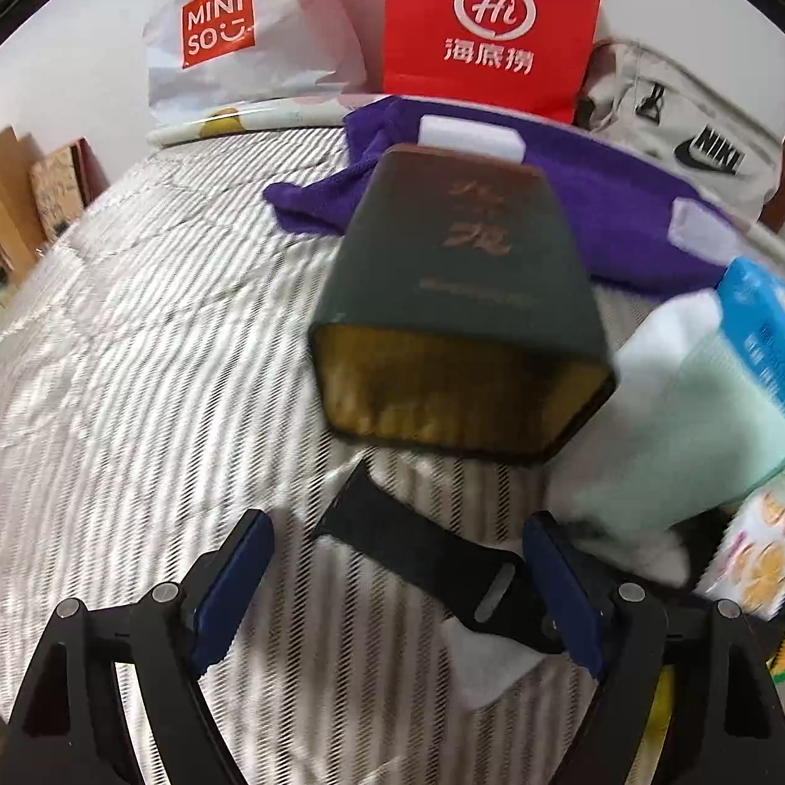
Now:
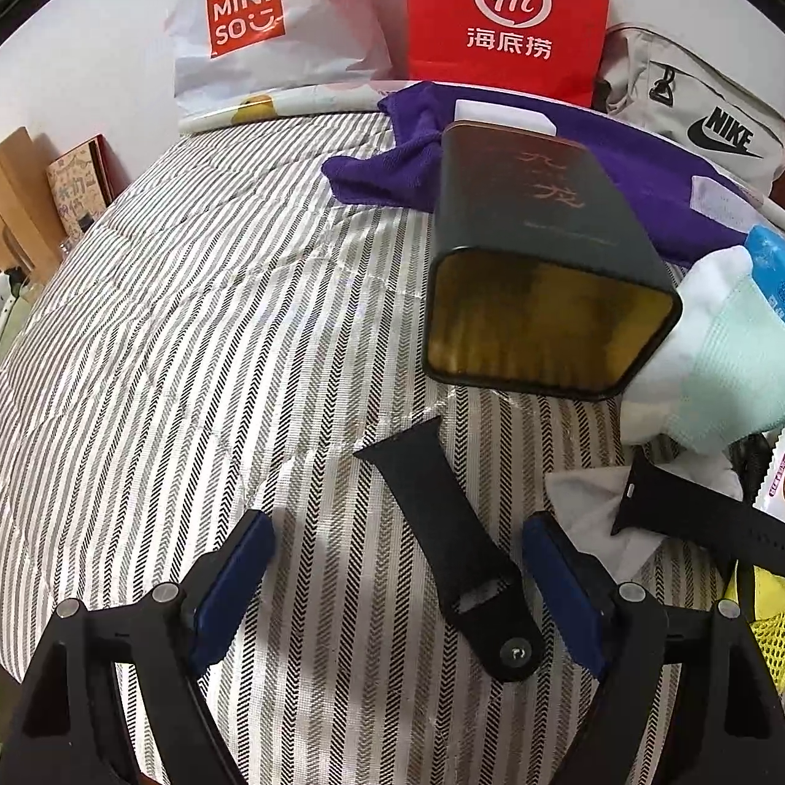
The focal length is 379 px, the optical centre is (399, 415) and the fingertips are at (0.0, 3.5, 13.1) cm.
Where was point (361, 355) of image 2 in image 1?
[270, 410]
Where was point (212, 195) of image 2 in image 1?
[165, 217]
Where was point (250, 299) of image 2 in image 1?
[177, 340]
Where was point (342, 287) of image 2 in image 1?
[265, 330]
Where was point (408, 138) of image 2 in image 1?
[357, 161]
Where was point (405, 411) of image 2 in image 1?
[306, 475]
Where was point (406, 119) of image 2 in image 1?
[361, 139]
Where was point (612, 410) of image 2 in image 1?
[541, 481]
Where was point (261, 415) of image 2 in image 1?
[172, 466]
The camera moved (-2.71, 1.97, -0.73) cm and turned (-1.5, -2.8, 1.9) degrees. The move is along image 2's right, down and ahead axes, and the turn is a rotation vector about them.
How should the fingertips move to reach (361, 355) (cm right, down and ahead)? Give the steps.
Match in image 1: (270, 410)
Lens distortion: small
Corrected for the turn = (270, 410) rotated by (1.5, 2.8, -1.9) degrees = (290, 404)
Disparity in x = 290 − 361 = -71 px
Pixels from centre = 290 − 399 = -109 px
Depth = (focal length × move right − pixels from centre × move ahead) / disparity = (379 × (-2.71) − (-109) × (-0.73)) / (-71) = (-1027.09 − 79.57) / (-71) = -1106.66 / (-71) = 15.6 cm
Right of the camera = (x − centre x) × depth / focal length = (361 − 399) × 15.6 / 379 = -1.6 cm
Down from the camera = (y − centre y) × depth / focal length = (355 − 415) × 15.6 / 379 = -2.5 cm
Offset = (right, down, depth) − fingertips = (-1.6, -2.5, 15.6) − (0.0, 3.5, 13.1) = (-1.6, -6.0, 2.5) cm
Would closing now pinch that exact spot? no
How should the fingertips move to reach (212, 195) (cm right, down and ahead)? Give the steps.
Match in image 1: (165, 217)
Lens distortion: too large to triangulate
Depth by eye ≈ 22.2 cm
Right of the camera ≈ -13.9 cm
Down from the camera ≈ -16.4 cm
Offset = (right, down, depth) − fingertips = (-13.9, -16.4, 22.2) − (0.0, 3.5, 13.1) = (-13.9, -19.9, 9.1) cm
Would closing now pinch that exact spot? no
